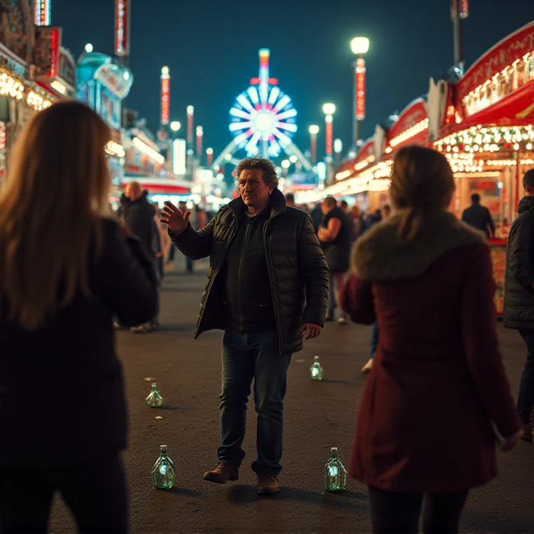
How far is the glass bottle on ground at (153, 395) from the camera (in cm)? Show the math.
Edge pixels: (151, 383), (161, 406)
True size ≈ 20.8 cm
Size in the image = sqrt((161 - 151)^2 + (406 - 383)^2) = 25 px
Focal length ≈ 790 px
Distance = focal length * true size / size in the image = 790 * 20.8 / 25 = 657.3 cm
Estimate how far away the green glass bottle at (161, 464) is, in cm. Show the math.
Edge pixels: (163, 444), (163, 490)
True size ≈ 26.1 cm
Size in the image = 490 - 444 = 46 px
Distance = focal length * true size / size in the image = 790 * 26.1 / 46 = 448.2 cm
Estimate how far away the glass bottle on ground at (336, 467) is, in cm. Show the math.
Edge pixels: (334, 447), (334, 492)
True size ≈ 25.9 cm
Size in the image = 492 - 447 = 45 px
Distance = focal length * true size / size in the image = 790 * 25.9 / 45 = 454.7 cm
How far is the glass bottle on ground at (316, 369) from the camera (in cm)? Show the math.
Edge pixels: (316, 355), (316, 380)
True size ≈ 24.6 cm
Size in the image = 380 - 355 = 25 px
Distance = focal length * true size / size in the image = 790 * 24.6 / 25 = 777.4 cm
